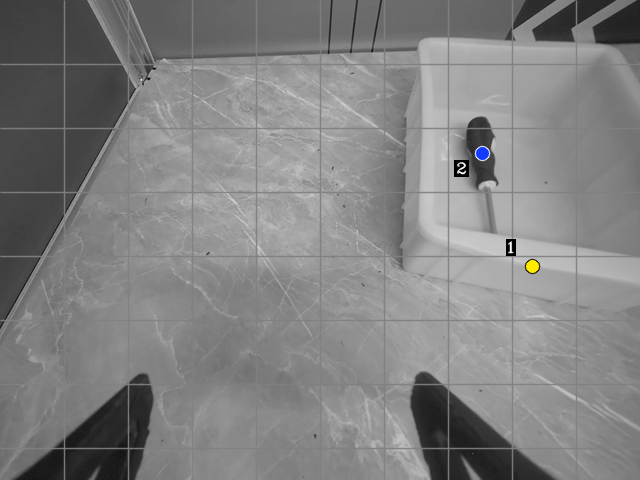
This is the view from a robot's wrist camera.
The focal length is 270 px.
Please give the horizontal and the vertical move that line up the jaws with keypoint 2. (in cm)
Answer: 20.2 to the right, then 3.6 up
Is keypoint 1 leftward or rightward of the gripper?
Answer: right
